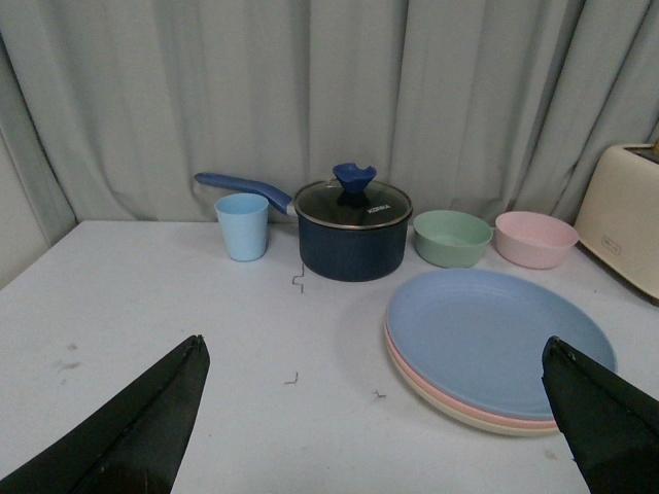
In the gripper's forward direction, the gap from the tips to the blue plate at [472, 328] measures 289 mm.
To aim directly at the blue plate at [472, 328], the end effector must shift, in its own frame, down.
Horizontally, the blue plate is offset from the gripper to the right.
